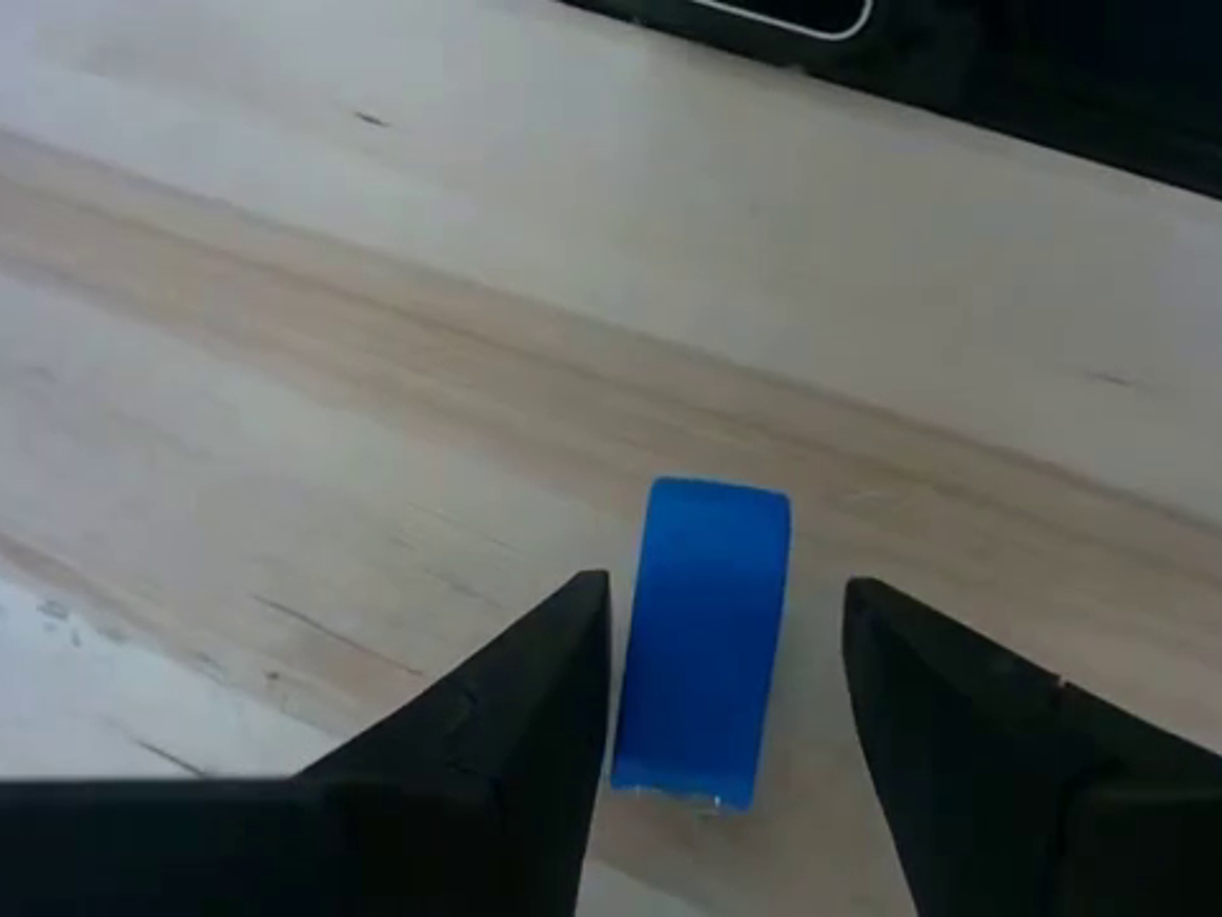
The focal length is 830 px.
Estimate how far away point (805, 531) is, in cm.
12.6
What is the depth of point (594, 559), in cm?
12.4
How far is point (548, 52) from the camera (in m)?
0.174
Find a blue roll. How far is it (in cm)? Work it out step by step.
Position in the image: (706, 620)
Opposite edges: (682, 794), (724, 484)
Span in the image = √((724 − 682)² + (794 − 484)²) = 313 px
Real span ≈ 3.9 cm
Depth = focal length × real span ÷ span in the image = 830 × 3.9 ÷ 313 = 10.3 cm
